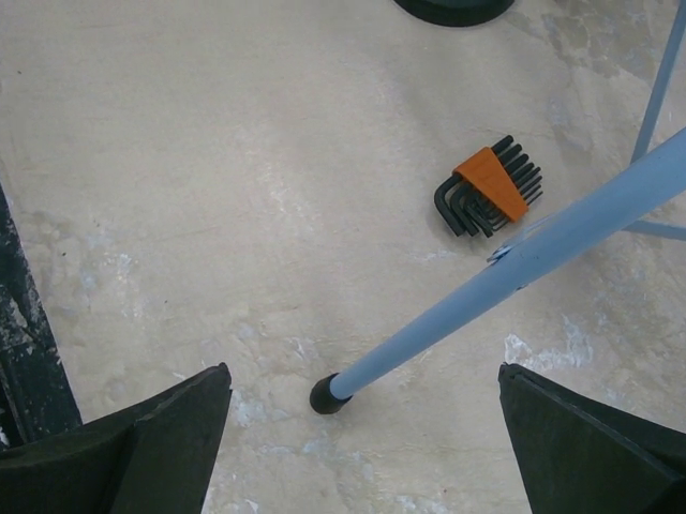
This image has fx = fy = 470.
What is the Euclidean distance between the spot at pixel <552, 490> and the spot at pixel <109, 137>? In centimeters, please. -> Looks like 32.3 centimeters.
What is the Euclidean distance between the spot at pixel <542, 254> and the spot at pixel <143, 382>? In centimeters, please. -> Looks like 23.8 centimeters.
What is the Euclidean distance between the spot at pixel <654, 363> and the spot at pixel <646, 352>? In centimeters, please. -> Looks like 0.8 centimeters.
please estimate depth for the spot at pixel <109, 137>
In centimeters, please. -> It's about 31.7 centimeters away.
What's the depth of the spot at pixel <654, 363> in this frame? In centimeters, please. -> It's about 27.4 centimeters away.
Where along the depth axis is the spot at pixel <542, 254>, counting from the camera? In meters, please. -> Around 0.141 meters.
